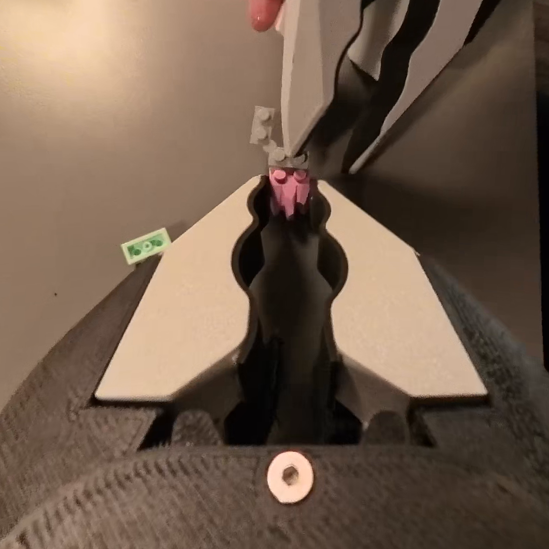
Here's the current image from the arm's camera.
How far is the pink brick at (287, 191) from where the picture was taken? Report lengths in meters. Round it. That's 0.14 meters.
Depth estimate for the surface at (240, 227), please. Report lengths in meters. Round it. Looks like 0.11 meters.
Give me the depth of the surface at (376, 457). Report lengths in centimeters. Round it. Estimated at 6 centimeters.
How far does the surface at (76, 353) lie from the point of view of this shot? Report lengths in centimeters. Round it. Looks like 8 centimeters.
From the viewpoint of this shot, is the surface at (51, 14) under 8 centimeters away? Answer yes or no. no
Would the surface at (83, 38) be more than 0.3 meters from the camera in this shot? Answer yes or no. no
